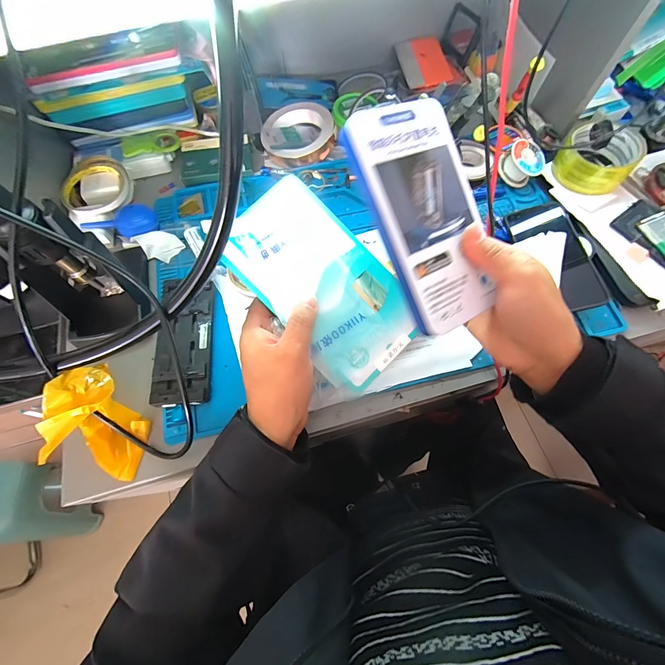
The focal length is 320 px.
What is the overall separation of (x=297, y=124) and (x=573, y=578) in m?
0.614

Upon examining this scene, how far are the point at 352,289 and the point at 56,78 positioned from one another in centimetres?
45.8

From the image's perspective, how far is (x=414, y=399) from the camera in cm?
36.9

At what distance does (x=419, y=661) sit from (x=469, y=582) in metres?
0.097

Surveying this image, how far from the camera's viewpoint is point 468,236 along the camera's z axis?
0.252 meters

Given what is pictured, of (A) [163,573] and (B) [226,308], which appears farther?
(B) [226,308]

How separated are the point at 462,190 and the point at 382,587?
36.7cm

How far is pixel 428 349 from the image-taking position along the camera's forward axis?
0.383 meters

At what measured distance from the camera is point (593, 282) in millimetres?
394

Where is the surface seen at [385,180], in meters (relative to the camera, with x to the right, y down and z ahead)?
(0.038, -0.110, 0.233)

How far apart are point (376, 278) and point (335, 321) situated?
0.180 feet

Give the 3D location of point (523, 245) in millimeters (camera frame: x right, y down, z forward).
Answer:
(245, -111, 416)

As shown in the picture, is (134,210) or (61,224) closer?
(61,224)

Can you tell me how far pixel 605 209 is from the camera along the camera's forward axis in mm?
427

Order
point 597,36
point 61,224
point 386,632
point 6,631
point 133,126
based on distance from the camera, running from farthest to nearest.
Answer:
1. point 6,631
2. point 133,126
3. point 597,36
4. point 61,224
5. point 386,632

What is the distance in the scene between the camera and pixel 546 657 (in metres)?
0.188

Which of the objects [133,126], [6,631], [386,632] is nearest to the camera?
[386,632]

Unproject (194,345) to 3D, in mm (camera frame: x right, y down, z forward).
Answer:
(-157, 15, 369)

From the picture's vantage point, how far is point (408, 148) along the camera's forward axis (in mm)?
244

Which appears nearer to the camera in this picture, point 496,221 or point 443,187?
point 443,187

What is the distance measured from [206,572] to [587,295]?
482mm

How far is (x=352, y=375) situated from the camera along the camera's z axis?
0.939ft

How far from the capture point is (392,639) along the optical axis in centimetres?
22.6
